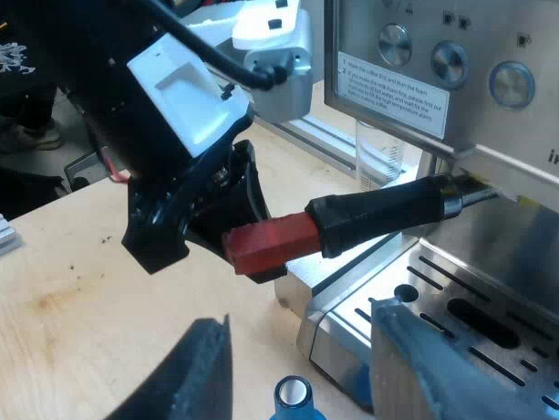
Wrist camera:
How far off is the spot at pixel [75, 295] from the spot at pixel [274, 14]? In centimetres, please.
Roughly 38.3 centimeters in a straight line.
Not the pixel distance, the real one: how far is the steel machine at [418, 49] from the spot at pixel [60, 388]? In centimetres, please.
Around 37.6 centimeters, point to point.
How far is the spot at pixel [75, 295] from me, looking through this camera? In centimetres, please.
I'd estimate 53.1 centimeters.
